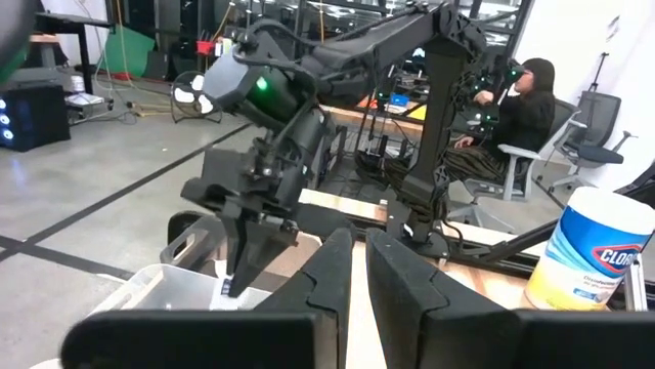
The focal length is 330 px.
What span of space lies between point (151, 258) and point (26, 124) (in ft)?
6.198

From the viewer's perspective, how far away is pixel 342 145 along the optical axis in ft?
9.485

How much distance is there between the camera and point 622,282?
1.991ft

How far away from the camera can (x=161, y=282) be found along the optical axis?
419 millimetres

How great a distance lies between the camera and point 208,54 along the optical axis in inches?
162.71

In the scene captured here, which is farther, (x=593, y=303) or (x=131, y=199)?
(x=131, y=199)

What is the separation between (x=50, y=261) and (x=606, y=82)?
497.1cm

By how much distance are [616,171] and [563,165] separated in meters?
0.469

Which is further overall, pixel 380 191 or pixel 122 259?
pixel 380 191

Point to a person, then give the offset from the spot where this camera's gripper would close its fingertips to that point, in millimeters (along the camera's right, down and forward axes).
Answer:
[522,103], offset (1041, -480, 1685)

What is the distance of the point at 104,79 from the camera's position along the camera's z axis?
4.587 meters

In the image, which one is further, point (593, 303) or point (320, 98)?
point (593, 303)

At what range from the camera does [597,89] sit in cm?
359.1

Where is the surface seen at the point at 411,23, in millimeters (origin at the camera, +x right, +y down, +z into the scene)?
(103, -206, 414)

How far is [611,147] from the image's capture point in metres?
3.493

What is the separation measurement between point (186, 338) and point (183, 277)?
425 millimetres

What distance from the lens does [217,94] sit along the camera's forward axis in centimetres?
27.8

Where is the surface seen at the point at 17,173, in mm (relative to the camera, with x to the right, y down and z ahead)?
(-2191, -98, 2305)
